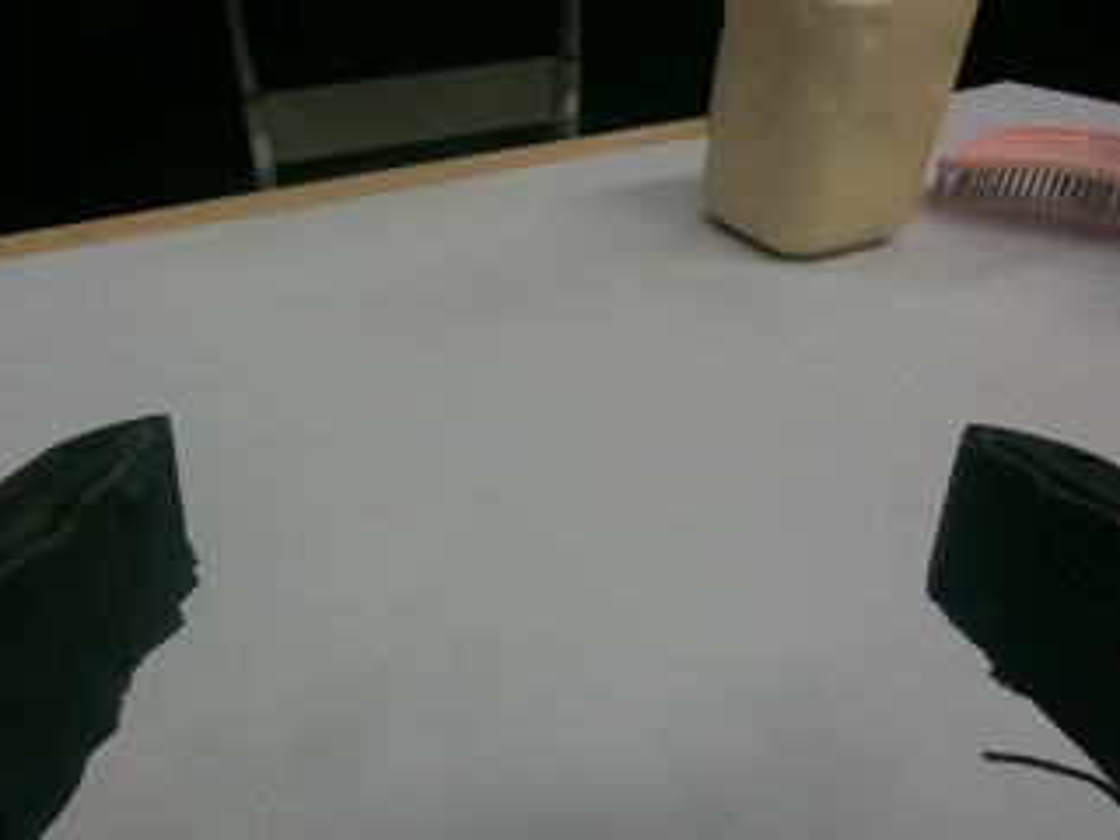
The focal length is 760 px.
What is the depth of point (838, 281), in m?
0.34
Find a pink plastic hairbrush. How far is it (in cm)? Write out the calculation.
Position in the image: (1107, 180)
Edge pixels: (1077, 220), (1092, 130)
Apparent size = √((1092 − 1077)² + (220 − 130)²) = 91 px
True size ≈ 4.7 cm
Distance = focal length × true size ÷ apparent size = 760 × 4.7 ÷ 91 = 39.3 cm
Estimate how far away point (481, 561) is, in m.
0.21
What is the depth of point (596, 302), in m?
0.33
